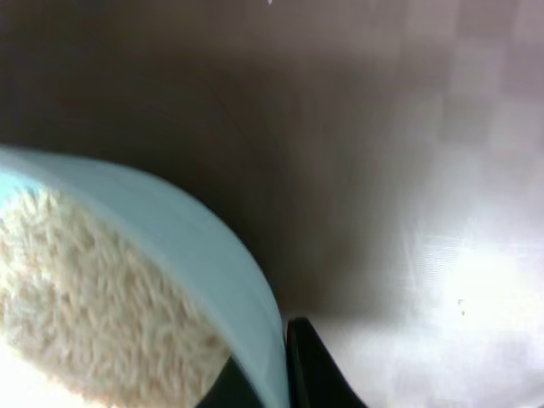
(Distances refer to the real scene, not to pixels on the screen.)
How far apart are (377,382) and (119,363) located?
7.8 cm

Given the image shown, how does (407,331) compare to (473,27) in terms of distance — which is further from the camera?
(407,331)

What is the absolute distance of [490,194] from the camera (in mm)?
93

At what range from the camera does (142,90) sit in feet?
0.316

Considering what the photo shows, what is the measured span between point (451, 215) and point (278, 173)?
1.85 inches

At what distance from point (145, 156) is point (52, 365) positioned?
0.072 meters

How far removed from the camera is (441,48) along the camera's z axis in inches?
3.40

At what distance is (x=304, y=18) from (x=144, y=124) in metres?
0.049

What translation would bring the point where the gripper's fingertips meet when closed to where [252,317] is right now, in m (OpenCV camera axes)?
(-0.006, -0.008, -0.010)

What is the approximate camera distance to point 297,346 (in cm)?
7.4

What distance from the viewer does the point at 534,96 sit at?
0.087 m

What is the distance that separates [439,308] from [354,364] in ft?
0.099

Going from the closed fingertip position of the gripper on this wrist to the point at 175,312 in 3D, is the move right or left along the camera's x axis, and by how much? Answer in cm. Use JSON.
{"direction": "left", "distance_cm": 2.8}

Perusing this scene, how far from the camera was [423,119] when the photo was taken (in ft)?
0.298

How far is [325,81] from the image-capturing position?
9.1cm

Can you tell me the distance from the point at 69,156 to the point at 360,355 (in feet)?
0.332

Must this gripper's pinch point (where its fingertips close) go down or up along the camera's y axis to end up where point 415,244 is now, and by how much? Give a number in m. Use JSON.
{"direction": "up", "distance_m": 0.023}

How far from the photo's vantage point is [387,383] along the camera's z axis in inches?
4.33

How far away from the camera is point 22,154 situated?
102 millimetres

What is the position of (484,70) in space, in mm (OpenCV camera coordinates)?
(51, -32, 87)

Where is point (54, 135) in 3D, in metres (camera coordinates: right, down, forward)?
(-0.060, -0.019, 0.102)

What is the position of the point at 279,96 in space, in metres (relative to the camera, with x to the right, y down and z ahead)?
(0.002, -0.027, 0.093)

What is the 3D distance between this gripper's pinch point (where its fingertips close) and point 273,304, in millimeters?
11
